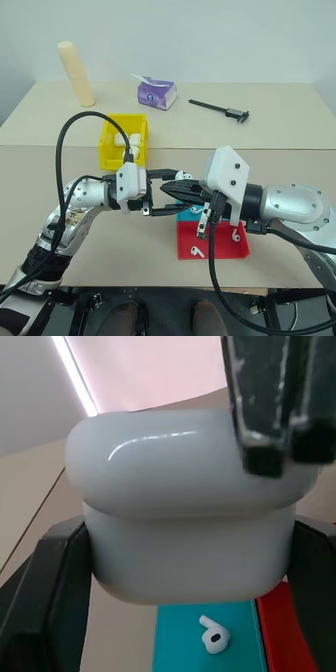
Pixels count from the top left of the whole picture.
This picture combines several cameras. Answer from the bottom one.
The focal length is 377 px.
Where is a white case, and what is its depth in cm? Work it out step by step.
Position in the image: (185, 516)
Endpoints: (83, 510), (297, 501)
Apparent size = √((297 − 83)² + (510 − 501)²) = 214 px
Real size ≈ 4.6 cm
Distance = focal length × real size ÷ apparent size = 377 × 4.6 ÷ 214 = 8.1 cm
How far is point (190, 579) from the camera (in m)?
0.088
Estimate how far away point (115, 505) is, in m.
0.074
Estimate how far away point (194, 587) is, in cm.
8.9
